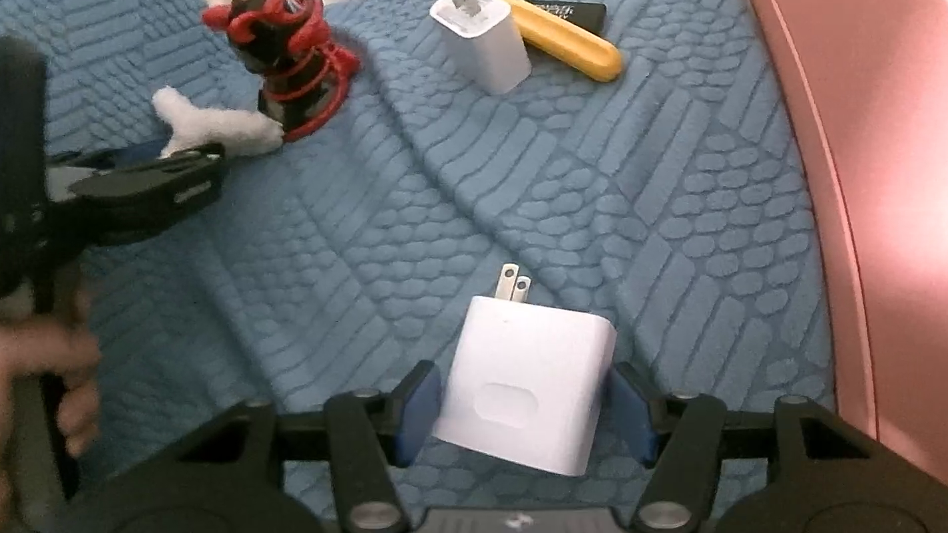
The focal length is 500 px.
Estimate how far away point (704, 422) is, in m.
0.082
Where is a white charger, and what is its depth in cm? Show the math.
Position in the image: (522, 397)
Edges: (507, 459), (549, 307)
Size in the image = √((549 - 507)² + (459 - 307)²) = 158 px
Physical size ≈ 4.3 cm
Distance = focal length · physical size / size in the image = 500 · 4.3 / 158 = 13.6 cm
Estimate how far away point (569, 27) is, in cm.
22.4
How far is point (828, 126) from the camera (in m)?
0.153
